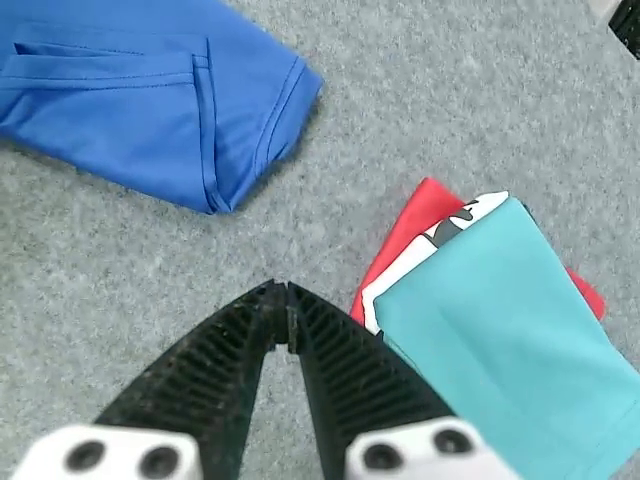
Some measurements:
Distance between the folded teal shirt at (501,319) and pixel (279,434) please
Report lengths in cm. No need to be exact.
approx. 17 cm
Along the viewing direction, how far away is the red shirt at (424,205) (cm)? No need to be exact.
approx. 32 cm
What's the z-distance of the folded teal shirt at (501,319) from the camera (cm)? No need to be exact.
approx. 27 cm
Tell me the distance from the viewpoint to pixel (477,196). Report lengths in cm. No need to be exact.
approx. 34 cm
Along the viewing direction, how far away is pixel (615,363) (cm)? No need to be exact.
approx. 28 cm
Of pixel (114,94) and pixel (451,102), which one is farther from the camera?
pixel (451,102)
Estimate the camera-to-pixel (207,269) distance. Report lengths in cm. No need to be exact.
approx. 30 cm
